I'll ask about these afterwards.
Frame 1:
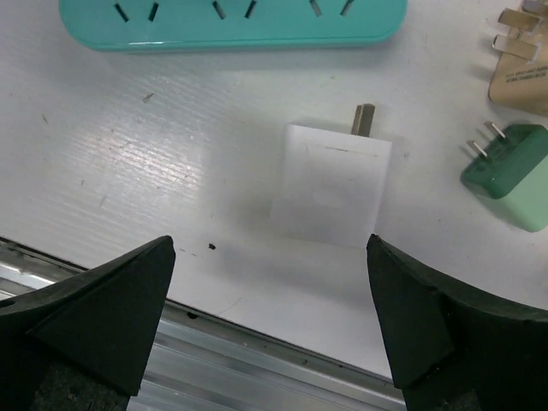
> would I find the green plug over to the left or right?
right
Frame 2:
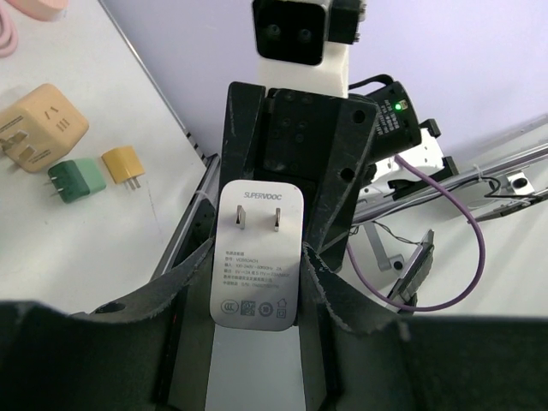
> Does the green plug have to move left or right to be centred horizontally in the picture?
right
